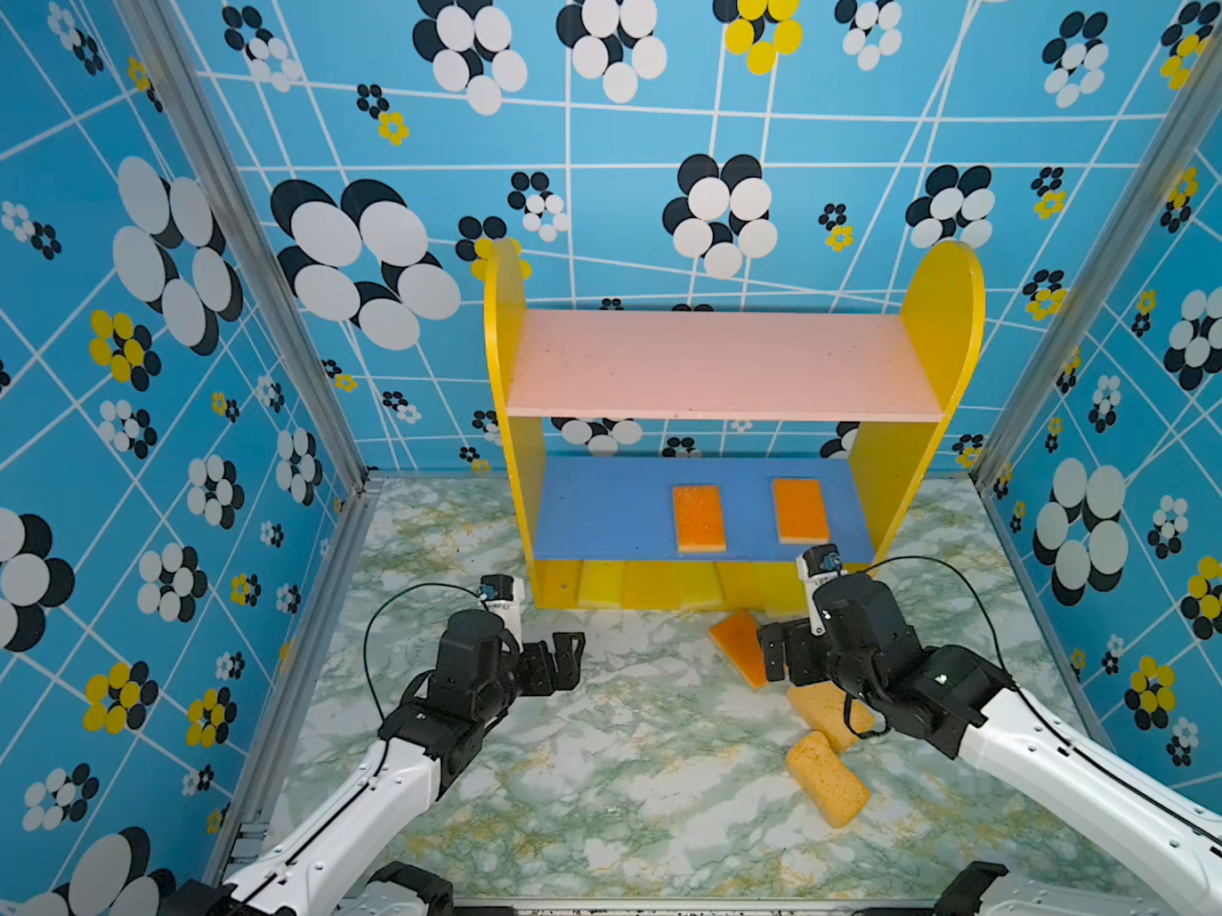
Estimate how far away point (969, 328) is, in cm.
66.5
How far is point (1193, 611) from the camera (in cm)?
81.0
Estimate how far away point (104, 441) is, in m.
0.689
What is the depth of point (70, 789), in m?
0.648
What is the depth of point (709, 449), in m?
1.248
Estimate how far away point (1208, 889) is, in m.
0.408
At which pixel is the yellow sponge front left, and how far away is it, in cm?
(602, 584), 105.4 cm
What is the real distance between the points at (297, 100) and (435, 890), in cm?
91.9
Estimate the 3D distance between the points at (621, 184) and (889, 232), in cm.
38.2
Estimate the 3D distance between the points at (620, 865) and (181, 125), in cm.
103.6
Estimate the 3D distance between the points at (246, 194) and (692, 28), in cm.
61.1
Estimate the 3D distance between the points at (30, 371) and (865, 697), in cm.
82.1
